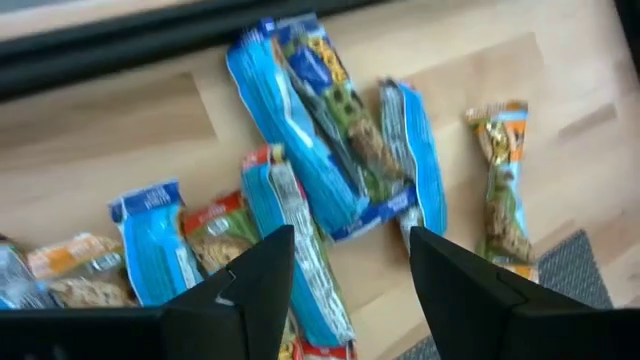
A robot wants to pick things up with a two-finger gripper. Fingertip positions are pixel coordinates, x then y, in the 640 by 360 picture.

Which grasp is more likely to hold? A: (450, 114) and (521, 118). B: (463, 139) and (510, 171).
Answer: B

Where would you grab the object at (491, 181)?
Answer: [[460, 234], [530, 223]]

